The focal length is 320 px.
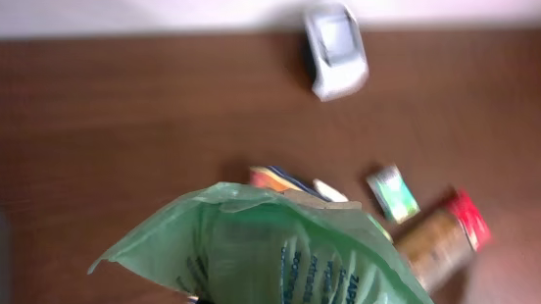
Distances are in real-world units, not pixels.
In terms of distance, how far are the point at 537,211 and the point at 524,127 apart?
0.633 feet

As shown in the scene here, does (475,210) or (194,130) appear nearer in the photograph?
(194,130)

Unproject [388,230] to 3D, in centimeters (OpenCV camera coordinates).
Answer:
(20.5, 13.7, 54.3)

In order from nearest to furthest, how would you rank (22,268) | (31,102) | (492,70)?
1. (22,268)
2. (31,102)
3. (492,70)

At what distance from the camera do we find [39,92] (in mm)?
508

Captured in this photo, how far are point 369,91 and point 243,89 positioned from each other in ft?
0.843

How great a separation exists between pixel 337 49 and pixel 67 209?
1.604ft

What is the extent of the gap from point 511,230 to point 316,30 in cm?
53.4

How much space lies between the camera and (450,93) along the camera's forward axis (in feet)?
2.242

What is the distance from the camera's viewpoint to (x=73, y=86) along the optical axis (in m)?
0.522

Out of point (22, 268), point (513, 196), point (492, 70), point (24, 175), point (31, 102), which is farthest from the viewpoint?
point (492, 70)

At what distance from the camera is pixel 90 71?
53.6 centimetres

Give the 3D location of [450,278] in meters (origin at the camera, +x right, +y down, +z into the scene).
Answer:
(0.313, 0.219, 0.535)

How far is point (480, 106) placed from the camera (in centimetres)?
68.9

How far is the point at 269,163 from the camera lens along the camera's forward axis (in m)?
0.543

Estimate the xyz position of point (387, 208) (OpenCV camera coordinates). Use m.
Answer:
(0.206, 0.099, 0.549)

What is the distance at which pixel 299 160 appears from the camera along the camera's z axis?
556 millimetres

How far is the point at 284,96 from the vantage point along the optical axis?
595mm

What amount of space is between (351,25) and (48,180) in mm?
546

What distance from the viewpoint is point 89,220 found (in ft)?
1.509

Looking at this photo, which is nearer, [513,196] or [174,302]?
[174,302]

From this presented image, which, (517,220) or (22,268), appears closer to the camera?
(22,268)

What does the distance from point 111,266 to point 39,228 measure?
0.111m
